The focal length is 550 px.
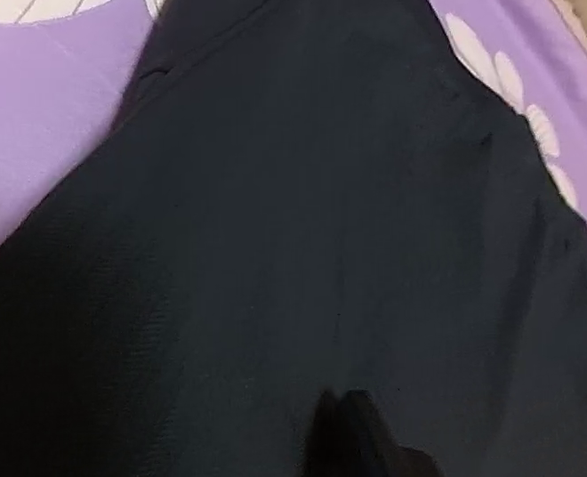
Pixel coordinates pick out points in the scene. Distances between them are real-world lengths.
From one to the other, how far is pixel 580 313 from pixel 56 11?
0.29m

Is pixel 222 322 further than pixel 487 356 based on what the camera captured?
No

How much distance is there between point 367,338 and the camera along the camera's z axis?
161 mm

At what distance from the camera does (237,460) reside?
114 millimetres

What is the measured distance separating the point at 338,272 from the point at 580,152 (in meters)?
0.53

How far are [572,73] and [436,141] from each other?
43.8 centimetres

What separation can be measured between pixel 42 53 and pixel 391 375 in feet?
0.45

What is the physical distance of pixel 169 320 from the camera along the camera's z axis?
4.59 inches

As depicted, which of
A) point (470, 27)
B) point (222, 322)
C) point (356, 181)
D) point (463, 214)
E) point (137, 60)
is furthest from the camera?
point (470, 27)

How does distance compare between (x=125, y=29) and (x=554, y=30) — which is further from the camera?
(x=554, y=30)

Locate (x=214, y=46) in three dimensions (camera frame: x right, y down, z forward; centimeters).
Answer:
(-2.3, -6.0, 16.3)

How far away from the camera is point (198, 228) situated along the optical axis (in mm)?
131

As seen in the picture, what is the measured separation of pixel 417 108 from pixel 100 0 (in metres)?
0.14

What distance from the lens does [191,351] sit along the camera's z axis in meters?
0.12

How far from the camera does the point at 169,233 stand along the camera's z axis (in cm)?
12.5

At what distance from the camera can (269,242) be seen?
0.15 m

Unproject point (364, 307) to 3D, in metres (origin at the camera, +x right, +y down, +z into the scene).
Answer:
(0.022, 0.021, 0.165)

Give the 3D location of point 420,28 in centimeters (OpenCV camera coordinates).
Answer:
(6.9, -10.9, 26.9)

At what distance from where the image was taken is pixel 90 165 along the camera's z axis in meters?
0.12

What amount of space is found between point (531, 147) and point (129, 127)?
265 millimetres

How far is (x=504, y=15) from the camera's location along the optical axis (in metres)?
0.51

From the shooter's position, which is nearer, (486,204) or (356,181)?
(356,181)

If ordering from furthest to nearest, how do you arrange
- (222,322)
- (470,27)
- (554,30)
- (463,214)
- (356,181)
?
(554,30) > (470,27) > (463,214) > (356,181) > (222,322)
